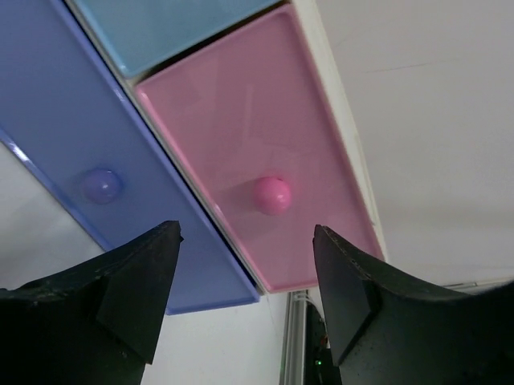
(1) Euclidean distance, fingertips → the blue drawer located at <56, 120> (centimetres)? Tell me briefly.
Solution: roughly 10.5 centimeters
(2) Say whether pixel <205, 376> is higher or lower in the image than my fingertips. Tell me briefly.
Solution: Pixel <205, 376> is lower in the image.
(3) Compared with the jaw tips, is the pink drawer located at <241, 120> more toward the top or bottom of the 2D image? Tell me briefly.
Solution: The pink drawer located at <241, 120> is nearer the top of the 2D image than the jaw tips.
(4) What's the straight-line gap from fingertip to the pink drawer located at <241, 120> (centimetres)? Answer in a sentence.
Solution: The pink drawer located at <241, 120> is 5.1 centimeters away.
